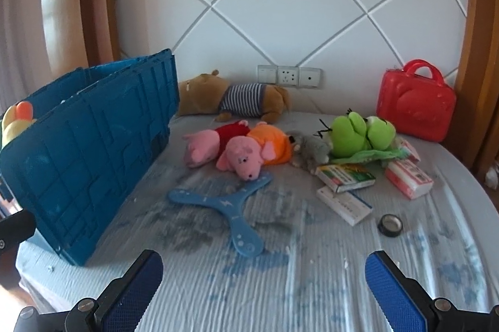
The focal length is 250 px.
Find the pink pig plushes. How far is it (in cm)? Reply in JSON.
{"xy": [246, 149], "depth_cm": 58.5}
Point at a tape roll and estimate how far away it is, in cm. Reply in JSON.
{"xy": [391, 225], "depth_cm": 47.6}
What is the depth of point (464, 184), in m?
0.601
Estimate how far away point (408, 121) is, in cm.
77.5
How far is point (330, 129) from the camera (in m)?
0.625
